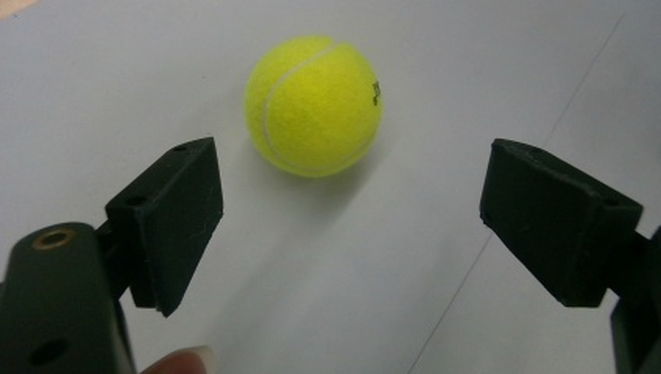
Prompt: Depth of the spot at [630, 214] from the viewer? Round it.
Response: About 7 cm.

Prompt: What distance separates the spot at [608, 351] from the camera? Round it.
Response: About 17 cm.

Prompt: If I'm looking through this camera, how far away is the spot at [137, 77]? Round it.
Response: About 19 cm.

